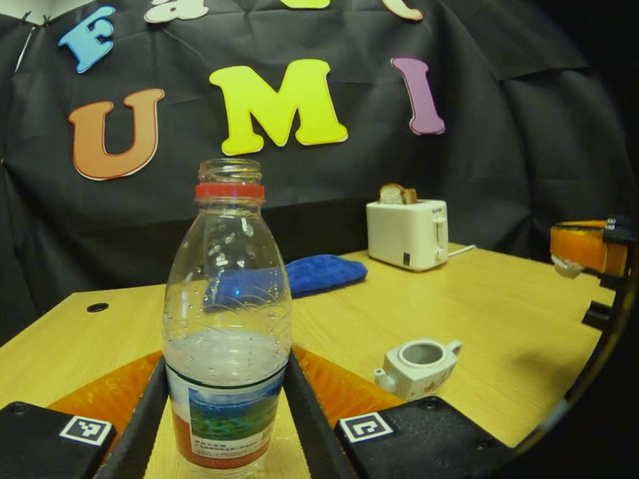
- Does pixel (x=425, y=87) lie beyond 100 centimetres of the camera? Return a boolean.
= false
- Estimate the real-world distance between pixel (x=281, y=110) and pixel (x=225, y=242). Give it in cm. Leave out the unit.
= 67.1
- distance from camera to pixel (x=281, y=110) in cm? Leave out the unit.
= 65.6
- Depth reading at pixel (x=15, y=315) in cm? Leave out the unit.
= 39.7
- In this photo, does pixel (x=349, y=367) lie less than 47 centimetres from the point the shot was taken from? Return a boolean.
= true
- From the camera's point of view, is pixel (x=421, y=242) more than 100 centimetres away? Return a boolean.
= false
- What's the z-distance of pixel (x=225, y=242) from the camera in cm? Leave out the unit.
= 10.0
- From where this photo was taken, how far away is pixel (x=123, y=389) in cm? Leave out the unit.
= 8.0
